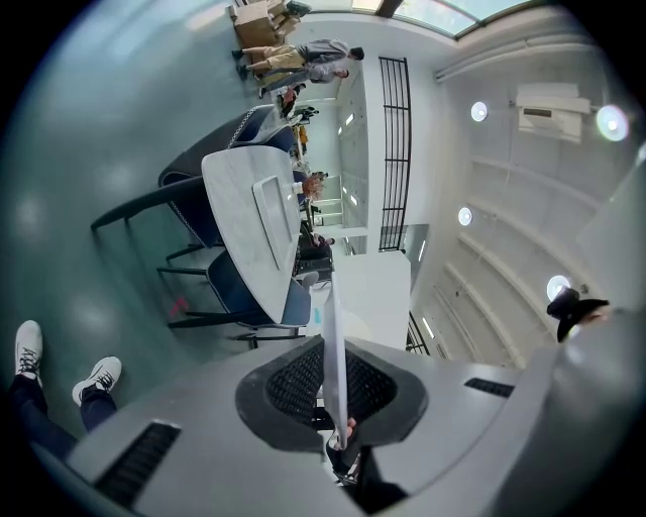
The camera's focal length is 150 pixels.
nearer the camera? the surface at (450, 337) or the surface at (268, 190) surface at (268, 190)
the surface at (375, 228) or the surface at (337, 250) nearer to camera surface at (375, 228)
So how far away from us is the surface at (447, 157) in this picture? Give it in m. 3.24
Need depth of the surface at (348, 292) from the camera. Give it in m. 3.74
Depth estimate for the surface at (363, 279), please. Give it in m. 4.05
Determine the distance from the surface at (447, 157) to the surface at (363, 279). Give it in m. 4.44
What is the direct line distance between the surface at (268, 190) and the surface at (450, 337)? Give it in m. 7.55
